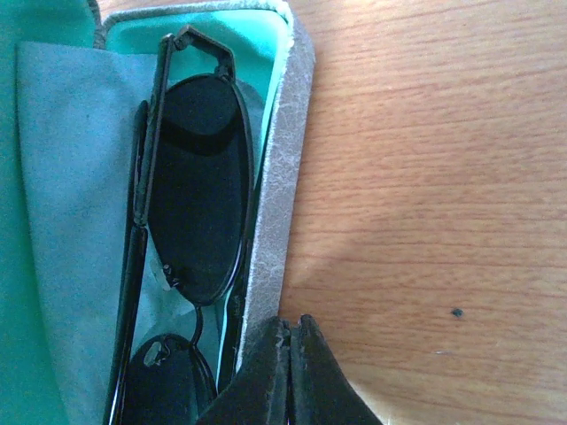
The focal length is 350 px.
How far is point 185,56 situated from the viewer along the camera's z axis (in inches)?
3.87

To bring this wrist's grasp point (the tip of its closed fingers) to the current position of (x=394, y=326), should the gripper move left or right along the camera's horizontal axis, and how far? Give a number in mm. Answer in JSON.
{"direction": "right", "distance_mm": 26}

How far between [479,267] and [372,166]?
0.111ft

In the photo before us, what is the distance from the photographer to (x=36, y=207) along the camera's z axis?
9.4 centimetres

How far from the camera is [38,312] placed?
98mm

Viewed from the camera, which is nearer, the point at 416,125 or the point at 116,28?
the point at 416,125

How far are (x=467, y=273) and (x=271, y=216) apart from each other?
48mm

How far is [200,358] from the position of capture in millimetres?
95

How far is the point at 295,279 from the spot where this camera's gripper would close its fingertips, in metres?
0.01

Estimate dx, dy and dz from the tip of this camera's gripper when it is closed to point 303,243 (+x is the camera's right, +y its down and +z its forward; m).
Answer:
(0.004, -0.023, 0.001)

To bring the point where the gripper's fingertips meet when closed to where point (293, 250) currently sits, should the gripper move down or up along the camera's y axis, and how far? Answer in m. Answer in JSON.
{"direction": "up", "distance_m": 0.022}

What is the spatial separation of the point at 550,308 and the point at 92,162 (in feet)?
0.39

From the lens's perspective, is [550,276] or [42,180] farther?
[42,180]

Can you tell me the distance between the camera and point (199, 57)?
0.322 feet

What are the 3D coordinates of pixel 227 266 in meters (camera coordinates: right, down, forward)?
(-0.014, 0.014, 0.090)

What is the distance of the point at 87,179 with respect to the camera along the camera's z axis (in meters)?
0.10

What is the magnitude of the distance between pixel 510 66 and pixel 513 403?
0.07 meters

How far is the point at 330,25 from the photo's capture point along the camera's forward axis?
91 mm

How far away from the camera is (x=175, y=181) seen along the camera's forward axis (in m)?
0.10

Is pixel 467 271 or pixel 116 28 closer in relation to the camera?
pixel 467 271

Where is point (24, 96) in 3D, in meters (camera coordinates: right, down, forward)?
(-0.068, -0.030, 0.090)

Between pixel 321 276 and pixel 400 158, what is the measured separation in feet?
0.12

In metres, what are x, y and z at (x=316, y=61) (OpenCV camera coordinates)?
(0.009, -0.040, 0.093)

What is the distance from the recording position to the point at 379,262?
0.09 meters
